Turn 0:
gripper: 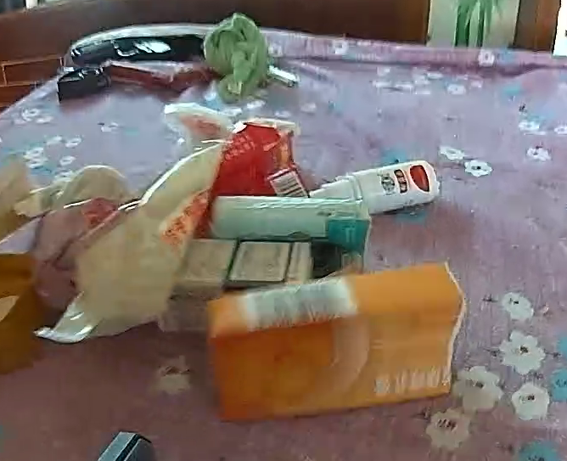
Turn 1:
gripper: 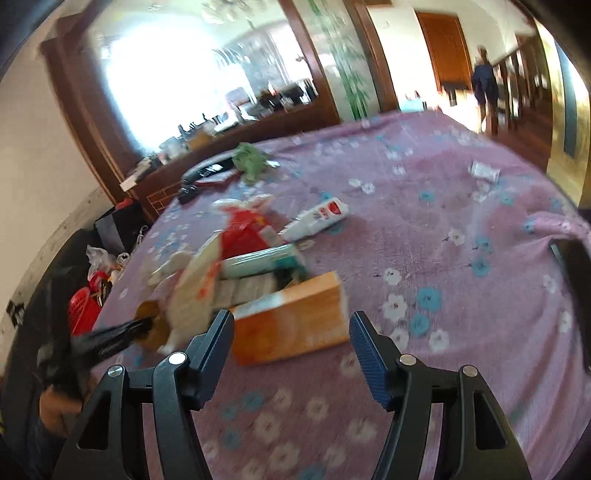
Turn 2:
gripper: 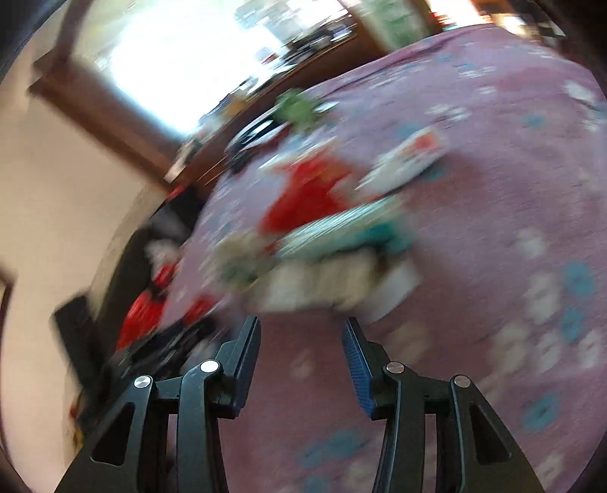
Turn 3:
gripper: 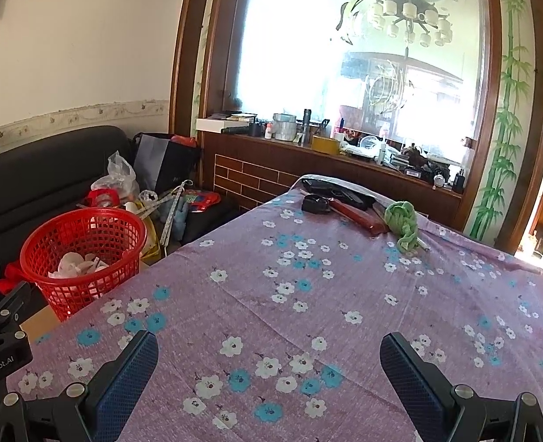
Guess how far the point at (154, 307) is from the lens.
0.269 meters.
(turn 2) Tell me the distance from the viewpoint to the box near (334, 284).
0.135 meters.
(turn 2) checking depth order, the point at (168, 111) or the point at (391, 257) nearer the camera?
The point at (391, 257).
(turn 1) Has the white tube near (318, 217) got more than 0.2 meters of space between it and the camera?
Yes.
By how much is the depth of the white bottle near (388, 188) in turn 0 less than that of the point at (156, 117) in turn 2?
0.700 meters.
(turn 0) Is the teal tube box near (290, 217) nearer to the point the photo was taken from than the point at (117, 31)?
Yes.
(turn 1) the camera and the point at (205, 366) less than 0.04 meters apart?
No.
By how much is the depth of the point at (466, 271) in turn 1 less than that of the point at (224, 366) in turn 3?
0.047 meters.
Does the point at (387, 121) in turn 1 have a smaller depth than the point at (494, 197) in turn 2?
No.
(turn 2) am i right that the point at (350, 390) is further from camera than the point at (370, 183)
No.
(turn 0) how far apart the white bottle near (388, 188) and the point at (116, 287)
0.200 meters.
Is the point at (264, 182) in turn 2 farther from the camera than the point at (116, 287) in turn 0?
Yes.
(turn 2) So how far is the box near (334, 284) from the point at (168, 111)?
1.472 meters.
